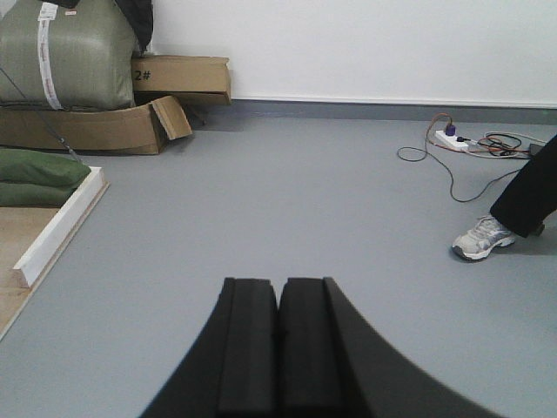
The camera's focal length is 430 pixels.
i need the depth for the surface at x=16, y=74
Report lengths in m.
About 1.944 meters
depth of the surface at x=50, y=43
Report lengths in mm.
About 1941 millimeters
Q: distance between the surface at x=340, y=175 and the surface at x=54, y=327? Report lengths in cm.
About 132.8 centimeters
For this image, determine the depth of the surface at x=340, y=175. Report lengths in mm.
About 2060 millimeters
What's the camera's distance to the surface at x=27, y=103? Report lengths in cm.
About 199.4 centimeters
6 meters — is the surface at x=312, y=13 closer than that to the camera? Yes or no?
Yes
